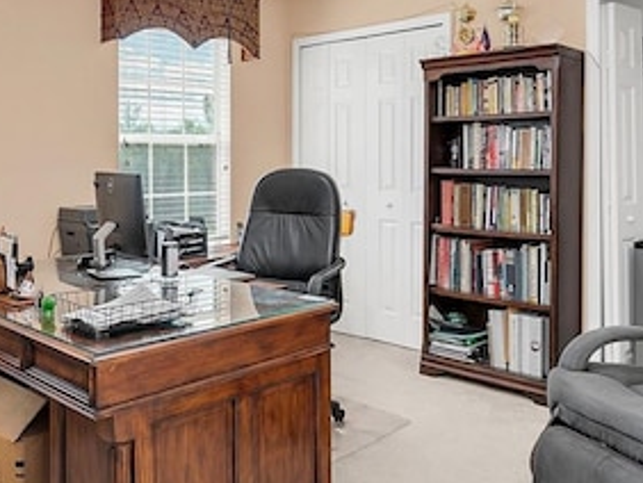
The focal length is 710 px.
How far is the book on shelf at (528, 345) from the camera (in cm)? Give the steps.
Edges: (529, 313), (528, 376)
True size ≈ 33.2 cm
Size in pixels = √((529 − 528)² + (376 − 313)²) = 63 px
Depth = focal length × true size ÷ size in pixels = 710 × 33.2 ÷ 63 = 374.2 cm
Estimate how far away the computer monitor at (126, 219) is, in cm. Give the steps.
Edges: (116, 171), (127, 256)
True size ≈ 34.3 cm
Size in pixels = √((127 − 116)² + (256 − 171)²) = 86 px
Depth = focal length × true size ÷ size in pixels = 710 × 34.3 ÷ 86 = 283.2 cm
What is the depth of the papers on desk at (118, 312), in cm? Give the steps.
Edges: (64, 325), (182, 302)
True size ≈ 33.9 cm
Size in pixels = √((182 − 64)² + (325 − 302)²) = 120 px
Depth = focal length × true size ÷ size in pixels = 710 × 33.9 ÷ 120 = 200.6 cm
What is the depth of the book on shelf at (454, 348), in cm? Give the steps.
Edges: (428, 345), (486, 349)
True size ≈ 32.4 cm
Size in pixels = √((486 − 428)² + (349 − 345)²) = 58 px
Depth = focal length × true size ÷ size in pixels = 710 × 32.4 ÷ 58 = 396.6 cm
